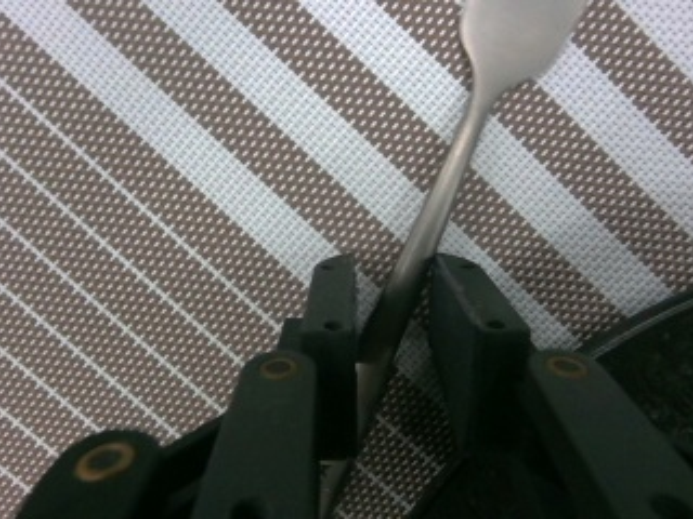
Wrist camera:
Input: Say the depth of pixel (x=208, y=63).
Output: Pixel (x=208, y=63) sits about 10 cm away.
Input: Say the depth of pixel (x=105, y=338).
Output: Pixel (x=105, y=338) sits about 11 cm away.
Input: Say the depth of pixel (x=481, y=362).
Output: Pixel (x=481, y=362) sits about 7 cm away.
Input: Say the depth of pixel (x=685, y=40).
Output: Pixel (x=685, y=40) sits about 10 cm away.
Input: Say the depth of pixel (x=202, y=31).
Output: Pixel (x=202, y=31) sits about 10 cm away.
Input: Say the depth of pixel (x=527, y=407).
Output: Pixel (x=527, y=407) sits about 6 cm away.
